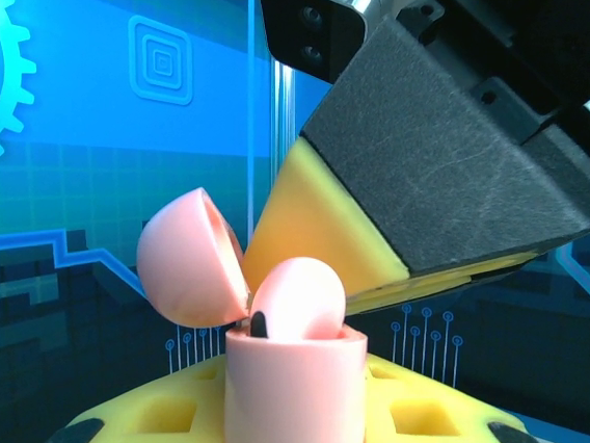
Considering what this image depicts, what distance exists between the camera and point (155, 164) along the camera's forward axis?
0.619 m

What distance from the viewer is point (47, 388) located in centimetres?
50.2

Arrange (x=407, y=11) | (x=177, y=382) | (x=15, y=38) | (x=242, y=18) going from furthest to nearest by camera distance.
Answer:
(x=242, y=18)
(x=15, y=38)
(x=407, y=11)
(x=177, y=382)

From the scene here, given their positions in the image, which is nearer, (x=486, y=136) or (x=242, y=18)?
(x=486, y=136)

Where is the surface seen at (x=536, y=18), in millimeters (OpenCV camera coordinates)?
(51, -43, 87)

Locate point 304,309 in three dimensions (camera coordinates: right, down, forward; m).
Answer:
(0.001, 0.013, 0.061)

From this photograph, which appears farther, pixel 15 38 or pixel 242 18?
pixel 242 18

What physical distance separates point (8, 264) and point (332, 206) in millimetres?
515

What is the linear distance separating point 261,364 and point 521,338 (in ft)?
2.292

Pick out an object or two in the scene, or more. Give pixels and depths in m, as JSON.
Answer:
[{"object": "open pink case", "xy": [293, 392], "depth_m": 0.050}]

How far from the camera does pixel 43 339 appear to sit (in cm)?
49.6

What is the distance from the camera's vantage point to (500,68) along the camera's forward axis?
9.3 centimetres

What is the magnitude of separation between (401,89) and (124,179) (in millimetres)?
565

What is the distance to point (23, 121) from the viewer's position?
18.38 inches

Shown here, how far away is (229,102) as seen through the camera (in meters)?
0.739

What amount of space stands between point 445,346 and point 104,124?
2.118 feet

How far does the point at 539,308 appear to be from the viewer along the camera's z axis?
2.007 feet

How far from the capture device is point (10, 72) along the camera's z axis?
0.454m
